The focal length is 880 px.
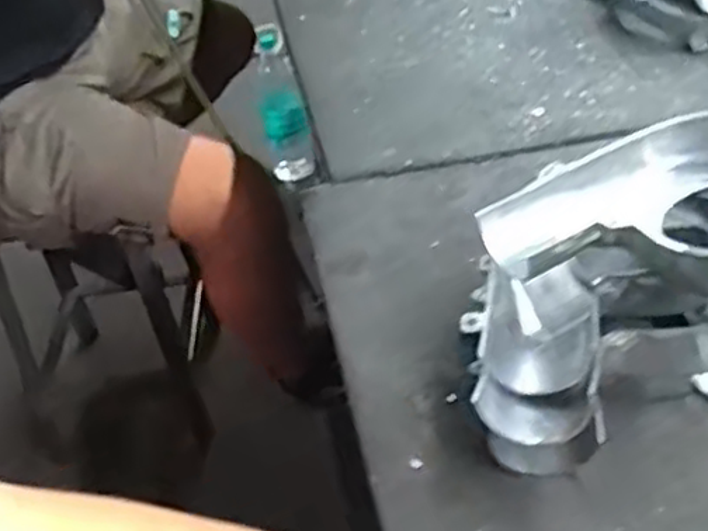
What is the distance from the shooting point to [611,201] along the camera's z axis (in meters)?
0.526

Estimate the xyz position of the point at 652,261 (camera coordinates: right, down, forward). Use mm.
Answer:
(164, -2, 472)

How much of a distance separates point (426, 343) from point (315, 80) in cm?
35.0

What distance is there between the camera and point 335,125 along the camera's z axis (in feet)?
2.429

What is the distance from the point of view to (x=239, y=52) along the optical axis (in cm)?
138.8

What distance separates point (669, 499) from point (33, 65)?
35.79 inches

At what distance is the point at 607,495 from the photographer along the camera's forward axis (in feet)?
1.494

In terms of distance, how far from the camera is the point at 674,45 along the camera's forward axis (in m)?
0.806

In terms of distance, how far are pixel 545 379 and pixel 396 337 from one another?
0.119m

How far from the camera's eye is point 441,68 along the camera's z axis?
817 mm

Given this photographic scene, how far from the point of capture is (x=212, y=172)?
3.244 ft

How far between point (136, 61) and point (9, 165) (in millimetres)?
279

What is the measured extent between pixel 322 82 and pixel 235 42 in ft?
1.982

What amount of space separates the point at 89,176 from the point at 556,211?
621 millimetres

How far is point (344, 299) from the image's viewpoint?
1.951 feet

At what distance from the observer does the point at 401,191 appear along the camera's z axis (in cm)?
67.7

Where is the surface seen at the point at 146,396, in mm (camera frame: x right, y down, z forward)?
(-307, 199, 1345)

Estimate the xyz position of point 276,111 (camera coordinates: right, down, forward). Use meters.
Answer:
(-0.153, -0.311, 1.832)
